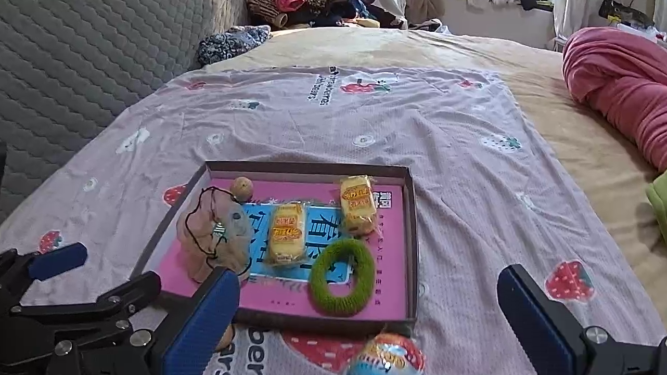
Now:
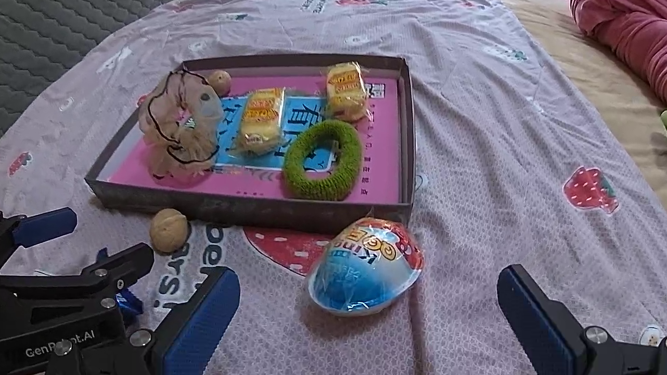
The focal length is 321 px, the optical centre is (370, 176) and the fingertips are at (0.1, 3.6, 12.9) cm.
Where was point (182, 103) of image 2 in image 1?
[214, 218]
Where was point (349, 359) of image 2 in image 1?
out of view
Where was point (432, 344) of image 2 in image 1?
out of view
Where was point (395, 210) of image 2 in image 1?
[403, 323]
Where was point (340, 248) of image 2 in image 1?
[364, 361]
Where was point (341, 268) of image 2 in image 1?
out of view
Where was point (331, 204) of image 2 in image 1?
[352, 320]
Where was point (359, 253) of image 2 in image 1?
[378, 365]
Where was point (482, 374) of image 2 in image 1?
out of view
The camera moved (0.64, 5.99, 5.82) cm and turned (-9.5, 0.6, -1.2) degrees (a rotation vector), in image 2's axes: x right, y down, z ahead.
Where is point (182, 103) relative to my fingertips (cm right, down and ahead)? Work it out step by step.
In image 1: (214, 218)
Lens distortion: too large to triangulate
Depth: about 26.8 cm
Right of the camera: about -18.4 cm
Down from the camera: about -7.2 cm
Offset = (right, down, depth) - fingertips = (-18.4, -7.2, 26.8) - (0.1, 3.6, 12.9) = (-18.5, -10.8, 13.9) cm
Between the fingers? no
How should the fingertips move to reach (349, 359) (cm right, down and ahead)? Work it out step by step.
In image 1: out of view, so can't triangulate
Depth: about 15.6 cm
Right of the camera: about -1.2 cm
Down from the camera: about 10.0 cm
Offset = (right, down, depth) - fingertips = (-1.2, 10.0, 15.6) - (0.1, 3.6, 12.9) = (-1.3, 6.4, 2.7) cm
Between the fingers? no
